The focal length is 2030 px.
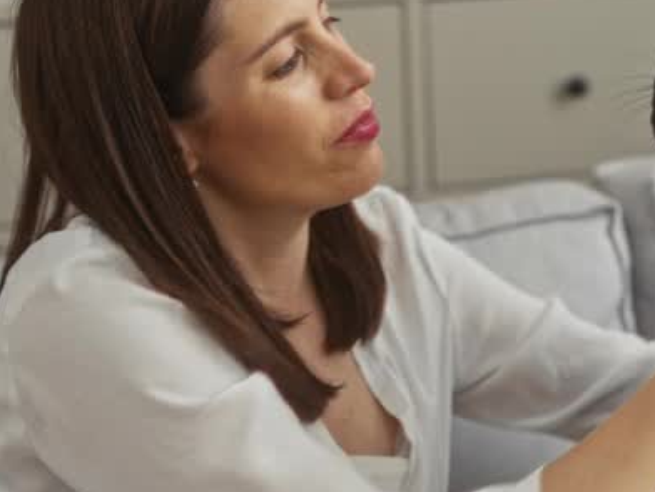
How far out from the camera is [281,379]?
1.31 meters

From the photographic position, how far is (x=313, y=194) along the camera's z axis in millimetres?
1333

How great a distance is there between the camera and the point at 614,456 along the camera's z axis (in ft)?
3.85

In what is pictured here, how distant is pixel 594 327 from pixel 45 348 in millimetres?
486

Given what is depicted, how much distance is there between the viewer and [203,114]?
1.32m

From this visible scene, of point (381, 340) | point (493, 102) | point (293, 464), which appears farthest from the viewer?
point (493, 102)

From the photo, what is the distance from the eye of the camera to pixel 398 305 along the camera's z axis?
149cm

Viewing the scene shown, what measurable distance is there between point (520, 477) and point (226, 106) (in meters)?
0.55

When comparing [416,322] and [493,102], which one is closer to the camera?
[416,322]

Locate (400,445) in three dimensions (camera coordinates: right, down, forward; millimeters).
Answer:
(51, 141, 1431)

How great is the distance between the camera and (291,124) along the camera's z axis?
4.28 feet

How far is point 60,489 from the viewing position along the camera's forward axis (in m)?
1.36

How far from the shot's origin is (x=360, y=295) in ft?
4.74

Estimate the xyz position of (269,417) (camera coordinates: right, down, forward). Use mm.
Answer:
(-34, 102, 1222)

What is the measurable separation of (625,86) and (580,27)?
11 centimetres

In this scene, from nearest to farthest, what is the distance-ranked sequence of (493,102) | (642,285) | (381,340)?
(381,340) < (642,285) < (493,102)

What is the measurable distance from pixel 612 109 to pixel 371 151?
1.71 m

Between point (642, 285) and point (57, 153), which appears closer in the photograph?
point (57, 153)

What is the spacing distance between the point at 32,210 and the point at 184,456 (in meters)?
0.25

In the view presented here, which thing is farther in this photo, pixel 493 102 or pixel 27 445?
pixel 493 102

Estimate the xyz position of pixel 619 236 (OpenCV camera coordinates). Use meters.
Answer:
(0.27, -0.01, 1.87)

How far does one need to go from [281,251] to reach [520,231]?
47 centimetres

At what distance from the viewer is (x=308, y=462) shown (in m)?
1.21
